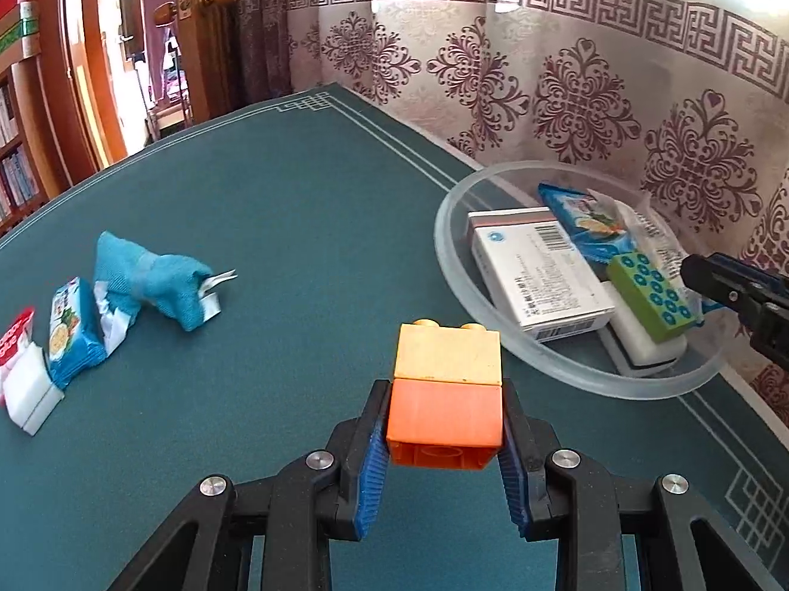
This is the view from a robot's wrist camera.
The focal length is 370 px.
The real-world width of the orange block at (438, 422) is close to 3 cm.
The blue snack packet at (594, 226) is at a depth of 25 cm.
